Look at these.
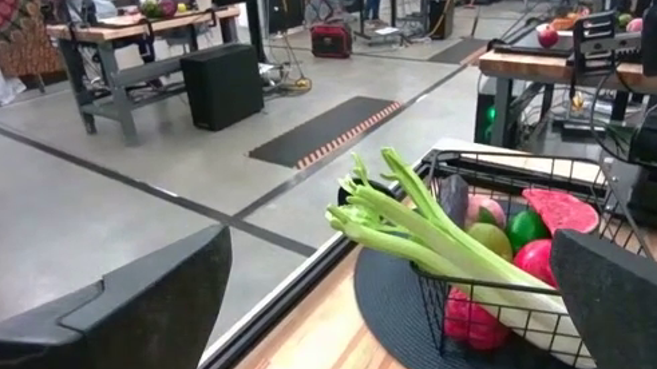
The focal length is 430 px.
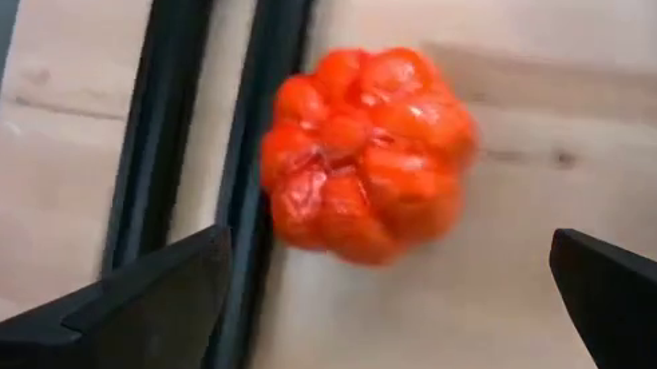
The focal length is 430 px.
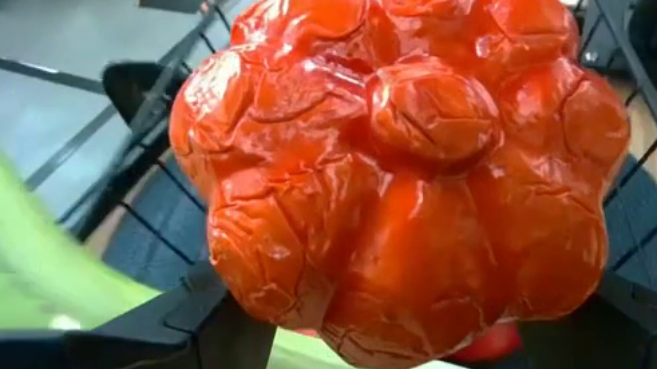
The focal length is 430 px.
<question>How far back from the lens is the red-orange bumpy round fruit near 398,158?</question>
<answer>Approximately 0.07 m</answer>
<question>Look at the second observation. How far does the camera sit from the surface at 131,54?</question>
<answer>Approximately 0.25 m</answer>
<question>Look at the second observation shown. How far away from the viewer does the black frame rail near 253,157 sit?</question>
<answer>Approximately 0.20 m</answer>
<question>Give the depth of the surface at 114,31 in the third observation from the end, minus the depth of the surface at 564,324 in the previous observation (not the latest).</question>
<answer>2.83 m</answer>
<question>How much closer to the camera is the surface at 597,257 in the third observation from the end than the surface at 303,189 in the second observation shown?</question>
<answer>0.09 m</answer>
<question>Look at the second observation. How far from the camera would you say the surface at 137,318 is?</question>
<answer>Approximately 0.07 m</answer>
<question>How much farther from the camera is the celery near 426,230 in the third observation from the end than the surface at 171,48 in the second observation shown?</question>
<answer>0.17 m</answer>
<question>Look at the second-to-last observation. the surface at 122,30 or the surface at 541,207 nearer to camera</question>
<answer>The surface at 541,207</answer>
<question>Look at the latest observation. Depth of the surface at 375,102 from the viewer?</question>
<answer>Approximately 0.07 m</answer>
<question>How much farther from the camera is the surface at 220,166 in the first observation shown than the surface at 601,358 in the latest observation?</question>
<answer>2.86 m</answer>
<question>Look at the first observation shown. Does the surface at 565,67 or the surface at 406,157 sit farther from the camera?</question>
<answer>The surface at 406,157</answer>
